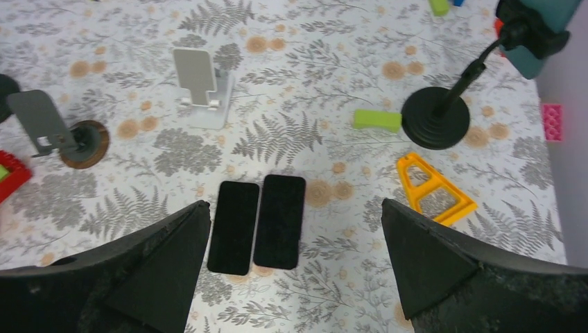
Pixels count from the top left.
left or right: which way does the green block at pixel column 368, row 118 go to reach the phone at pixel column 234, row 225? left
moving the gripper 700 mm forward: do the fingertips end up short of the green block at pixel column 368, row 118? No
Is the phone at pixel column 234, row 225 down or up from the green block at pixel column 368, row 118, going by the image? down
